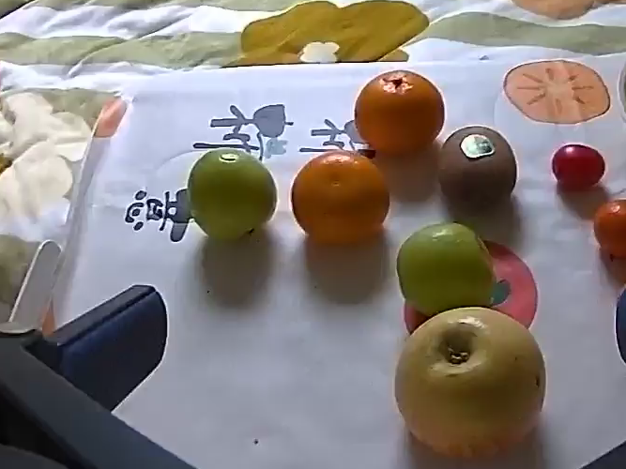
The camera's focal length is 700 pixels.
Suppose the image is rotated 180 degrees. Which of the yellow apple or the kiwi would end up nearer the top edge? the yellow apple
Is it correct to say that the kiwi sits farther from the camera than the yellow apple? yes
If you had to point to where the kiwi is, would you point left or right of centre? right
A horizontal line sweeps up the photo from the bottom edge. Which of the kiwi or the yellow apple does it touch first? the yellow apple
